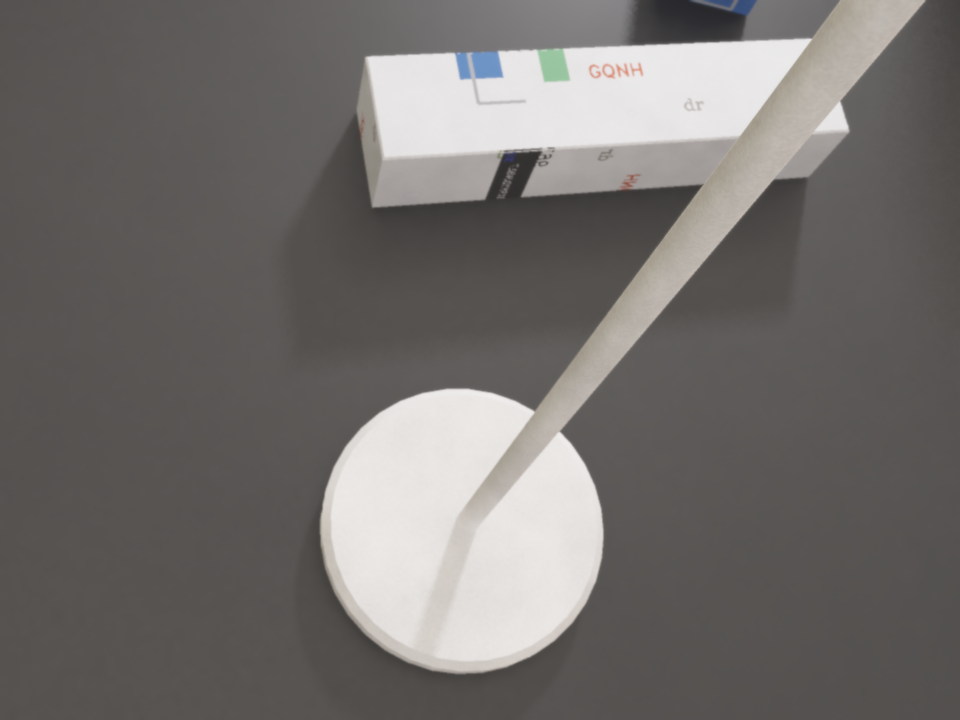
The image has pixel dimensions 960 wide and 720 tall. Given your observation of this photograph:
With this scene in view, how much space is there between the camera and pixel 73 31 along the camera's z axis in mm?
473

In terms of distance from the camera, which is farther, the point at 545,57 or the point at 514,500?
the point at 545,57

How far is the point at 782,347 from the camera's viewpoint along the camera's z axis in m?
0.48

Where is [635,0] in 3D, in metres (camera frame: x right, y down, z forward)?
(0.070, -0.161, 0.531)

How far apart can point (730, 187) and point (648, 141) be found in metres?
0.28

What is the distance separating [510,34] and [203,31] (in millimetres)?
130

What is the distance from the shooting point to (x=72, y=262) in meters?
0.44

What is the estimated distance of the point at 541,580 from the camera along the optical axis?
416 mm

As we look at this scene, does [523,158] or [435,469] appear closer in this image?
[435,469]

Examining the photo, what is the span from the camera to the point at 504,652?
40.5cm

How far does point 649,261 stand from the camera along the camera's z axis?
0.716 ft

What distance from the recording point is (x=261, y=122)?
1.557 ft

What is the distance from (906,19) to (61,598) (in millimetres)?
341

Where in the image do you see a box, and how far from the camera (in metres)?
(568, 119), 0.455 metres

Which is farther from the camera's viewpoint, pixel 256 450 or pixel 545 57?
pixel 545 57

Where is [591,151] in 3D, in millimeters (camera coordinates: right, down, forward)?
(43, -81, 457)

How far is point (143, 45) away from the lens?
0.48m

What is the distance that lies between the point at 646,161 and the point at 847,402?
0.417ft
